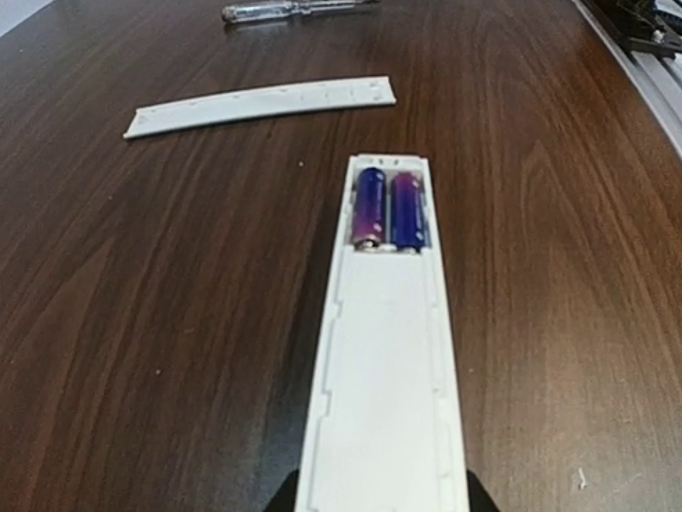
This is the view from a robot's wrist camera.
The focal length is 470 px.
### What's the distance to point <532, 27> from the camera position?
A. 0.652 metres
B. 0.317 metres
B.

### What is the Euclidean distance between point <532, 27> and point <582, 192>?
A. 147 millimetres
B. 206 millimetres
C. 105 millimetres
B.

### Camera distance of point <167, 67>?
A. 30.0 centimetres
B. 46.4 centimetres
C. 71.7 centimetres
A.

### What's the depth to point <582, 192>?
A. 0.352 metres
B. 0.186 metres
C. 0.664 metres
B.

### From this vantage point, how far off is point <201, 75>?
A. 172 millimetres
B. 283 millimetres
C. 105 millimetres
B.

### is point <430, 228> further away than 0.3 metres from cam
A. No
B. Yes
A.

